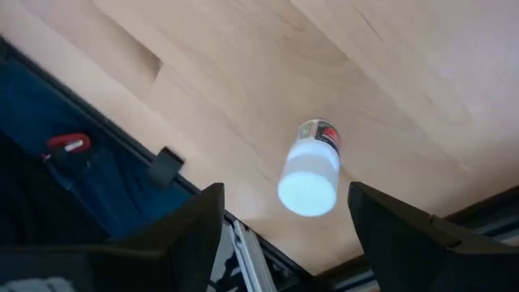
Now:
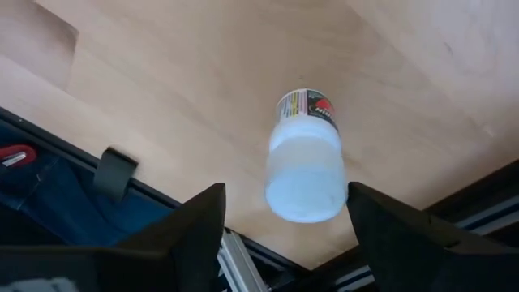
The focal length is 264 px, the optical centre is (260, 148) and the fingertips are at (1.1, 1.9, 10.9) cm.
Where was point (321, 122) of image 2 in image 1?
[325, 145]
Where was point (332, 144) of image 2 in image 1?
[332, 162]
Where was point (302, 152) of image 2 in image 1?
[308, 163]
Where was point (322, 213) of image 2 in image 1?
[320, 210]
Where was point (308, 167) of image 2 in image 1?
[310, 172]
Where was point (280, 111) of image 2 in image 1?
[297, 134]
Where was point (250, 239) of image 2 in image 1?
[264, 239]
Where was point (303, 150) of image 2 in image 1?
[309, 162]
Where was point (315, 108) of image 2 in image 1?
[322, 134]
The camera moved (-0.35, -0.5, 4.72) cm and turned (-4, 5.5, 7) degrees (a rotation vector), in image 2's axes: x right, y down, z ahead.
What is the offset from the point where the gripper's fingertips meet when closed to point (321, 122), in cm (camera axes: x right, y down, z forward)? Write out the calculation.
In image 1: (325, 145)
Lens distortion: small
Corrected for the turn = (325, 145) rotated by (4, -5.5, -7) degrees = (297, 121)
Disparity in x = 297 − 321 = -24 px
Pixels from centre = 297 − 260 = 37 px
Depth = (focal length × move right − pixels from centre × move ahead) / disparity = (264 × (-0.35) − 37 × 4.72) / (-24) = (-92.4 − 174.64) / (-24) = -267.04 / (-24) = 11.1 cm
Right of the camera = (x − centre x) × depth / focal length = (321 − 260) × 11.1 / 264 = 2.6 cm
Down from the camera = (y − centre y) × depth / focal length = (122 − 148) × 11.1 / 264 = -1.1 cm
Offset = (right, down, depth) − fingertips = (2.6, -1.1, 11.1) − (1.1, 1.9, 10.9) = (1.5, -3.0, 0.2) cm
Would closing now pinch that exact spot? no
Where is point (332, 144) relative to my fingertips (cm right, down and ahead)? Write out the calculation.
In image 1: (332, 162)
Lens distortion: small
Corrected for the turn = (332, 162) rotated by (4, -5.5, -7) degrees = (305, 136)
Disparity in x = 305 − 332 = -27 px
Pixels from centre = 305 − 260 = 45 px
Depth = (focal length × move right − pixels from centre × move ahead) / disparity = (264 × (-0.35) − 45 × 4.72) / (-27) = (-92.4 − 212.4) / (-27) = -304.8 / (-27) = 11.3 cm
Right of the camera = (x − centre x) × depth / focal length = (332 − 260) × 11.3 / 264 = 3.1 cm
Down from the camera = (y − centre y) × depth / focal length = (144 − 148) × 11.3 / 264 = -0.2 cm
Offset = (right, down, depth) − fingertips = (3.1, -0.2, 11.3) − (1.1, 1.9, 10.9) = (2.0, -2.1, 0.4) cm
Would closing now pinch that exact spot? maybe
